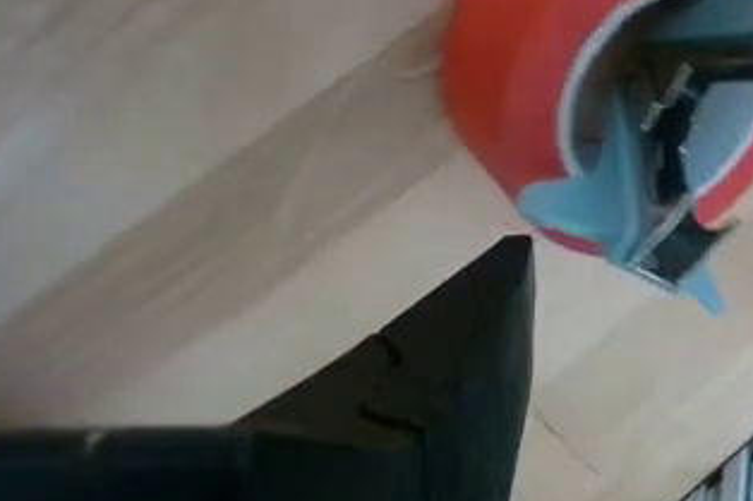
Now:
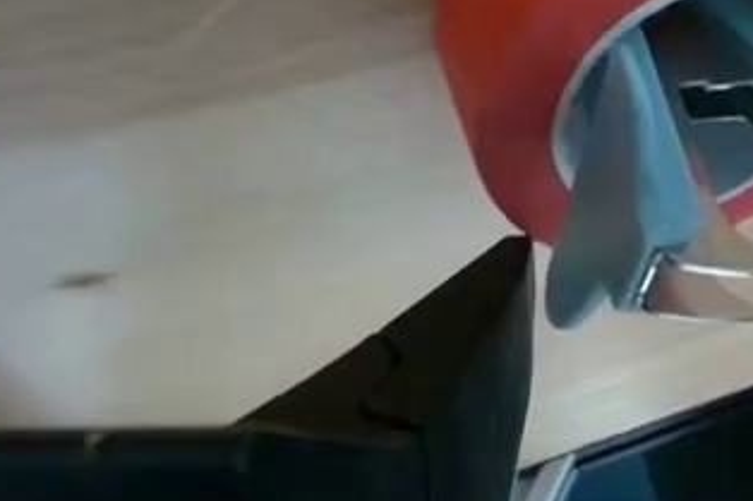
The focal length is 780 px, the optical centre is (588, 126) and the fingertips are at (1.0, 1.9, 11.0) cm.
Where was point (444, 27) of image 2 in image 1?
[462, 120]
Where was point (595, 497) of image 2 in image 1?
out of view
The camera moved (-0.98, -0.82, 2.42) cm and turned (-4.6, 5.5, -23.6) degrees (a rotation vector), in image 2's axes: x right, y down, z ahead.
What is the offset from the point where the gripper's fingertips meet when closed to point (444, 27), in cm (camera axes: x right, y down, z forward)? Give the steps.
Match in image 1: (462, 120)
Lens distortion: small
Without the rotation = (462, 120) rotated by (4.6, -5.5, 23.6) degrees = (411, -9)
Disparity in y = -9 - 27 = -36 px
Pixels from centre = -9 - 126 = -135 px
Depth = (focal length * move down - pixels from centre * move ahead) / disparity = (780 * (-0.82) - (-135) * 2.42) / (-36) = (-639.6 - (-326.7)) / (-36) = -312.9 / (-36) = 8.7 cm
Right of the camera = (x - centre x) * depth / focal length = (444 - 588) * 8.7 / 780 = -1.6 cm
Down from the camera = (y - centre y) * depth / focal length = (27 - 126) * 8.7 / 780 = -1.1 cm
From the fingertips = (right, down, depth) - fingertips = (-1.6, -1.1, 8.7) - (1.0, 1.9, 11.0) = (-2.6, -3.0, -2.3) cm
If I closed now, would that point be between the fingertips? no
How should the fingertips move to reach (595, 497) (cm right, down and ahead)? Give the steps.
Match in image 1: out of view, so can't triangulate
Depth ≈ 24.0 cm
Right of the camera = (x - centre x) * depth / focal length = (595 - 588) * 24.0 / 780 = 0.2 cm
Down from the camera = (y - centre y) * depth / focal length = (497 - 126) * 24.0 / 780 = 11.4 cm
From the fingertips = (right, down, depth) - fingertips = (0.2, 11.4, 24.0) - (1.0, 1.9, 11.0) = (-0.8, 9.5, 13.0) cm
If I closed now, would that point be between the fingertips? no
